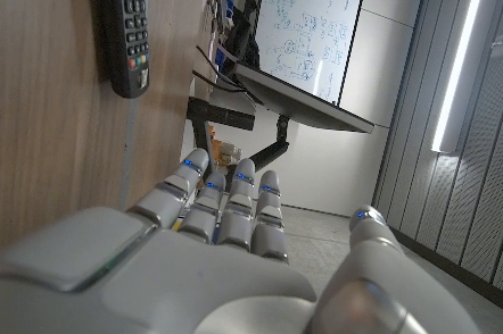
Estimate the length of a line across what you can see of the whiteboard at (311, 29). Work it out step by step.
Real span ≈ 73.5 cm
Edges: (258, 18), (350, 38)
Span in the image = √((350 - 258)² + (38 - 18)²) = 94 px
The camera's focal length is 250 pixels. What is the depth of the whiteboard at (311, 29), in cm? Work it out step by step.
Depth = focal length × real span / span in the image = 250 × 73.5 / 94 = 195.5 cm
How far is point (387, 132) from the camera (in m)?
2.412
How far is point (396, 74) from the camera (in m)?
2.312
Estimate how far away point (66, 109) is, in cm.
16.5
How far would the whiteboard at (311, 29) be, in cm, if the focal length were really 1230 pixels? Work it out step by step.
Depth = focal length × real span / span in the image = 1230 × 73.5 / 94 = 961.8 cm
